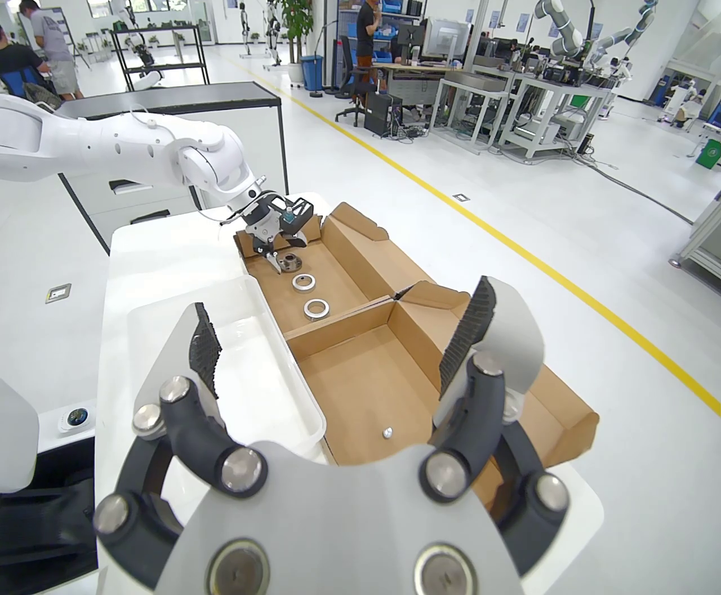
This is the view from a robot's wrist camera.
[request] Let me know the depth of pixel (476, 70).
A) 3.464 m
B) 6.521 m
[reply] A
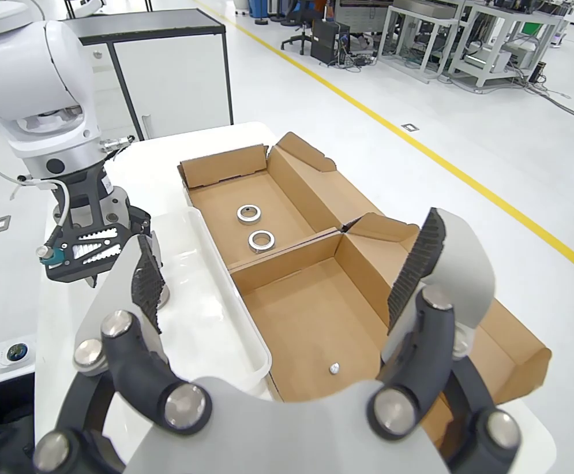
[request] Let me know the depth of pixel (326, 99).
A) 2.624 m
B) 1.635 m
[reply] A
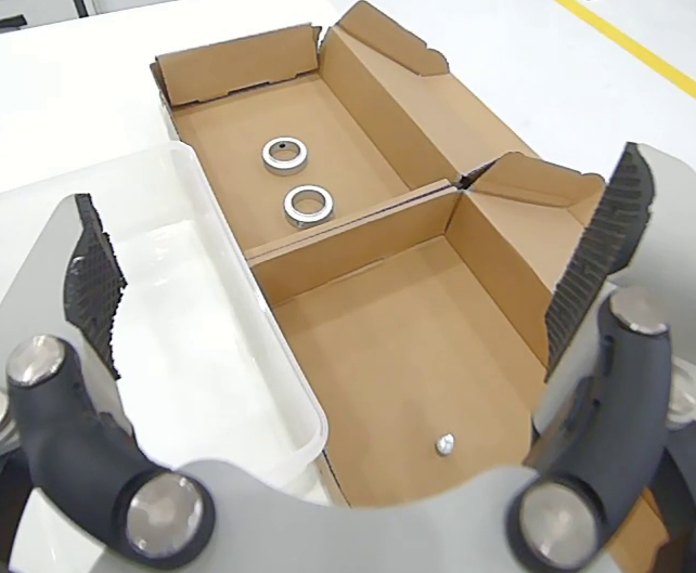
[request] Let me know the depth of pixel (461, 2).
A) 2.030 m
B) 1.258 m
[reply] A
